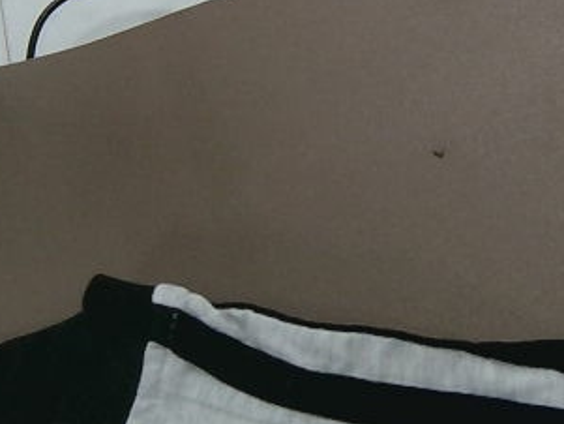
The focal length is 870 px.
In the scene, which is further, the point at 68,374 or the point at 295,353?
the point at 68,374

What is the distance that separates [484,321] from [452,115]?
0.063m

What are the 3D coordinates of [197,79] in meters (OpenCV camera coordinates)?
(-0.027, -0.043, 0.281)

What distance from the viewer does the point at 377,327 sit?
22.9 centimetres

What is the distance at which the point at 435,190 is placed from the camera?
0.251 meters

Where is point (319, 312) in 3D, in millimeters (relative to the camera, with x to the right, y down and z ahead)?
(11, 28, 248)

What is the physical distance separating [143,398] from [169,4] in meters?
0.231

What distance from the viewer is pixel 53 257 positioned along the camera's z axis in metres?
0.273

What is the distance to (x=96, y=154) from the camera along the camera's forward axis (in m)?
0.281

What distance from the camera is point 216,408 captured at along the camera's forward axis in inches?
9.27

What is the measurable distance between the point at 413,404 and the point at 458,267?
1.62 inches

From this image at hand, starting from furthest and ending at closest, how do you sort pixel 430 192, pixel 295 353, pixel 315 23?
pixel 315 23 > pixel 430 192 > pixel 295 353

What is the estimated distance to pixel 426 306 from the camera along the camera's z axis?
24.1cm

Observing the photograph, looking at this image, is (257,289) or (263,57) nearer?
(257,289)

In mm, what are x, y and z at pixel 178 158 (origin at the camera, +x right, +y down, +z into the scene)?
(-32, -17, 274)

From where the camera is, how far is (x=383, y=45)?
26.9cm

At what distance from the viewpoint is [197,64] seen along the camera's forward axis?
283 millimetres

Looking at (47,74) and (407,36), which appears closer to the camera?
(407,36)

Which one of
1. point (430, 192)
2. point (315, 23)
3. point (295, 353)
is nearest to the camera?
point (295, 353)

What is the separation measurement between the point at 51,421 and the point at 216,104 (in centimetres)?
10.6

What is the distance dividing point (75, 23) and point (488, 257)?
0.874 feet

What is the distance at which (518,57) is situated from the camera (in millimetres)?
258

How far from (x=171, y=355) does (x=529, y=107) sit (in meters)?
0.125
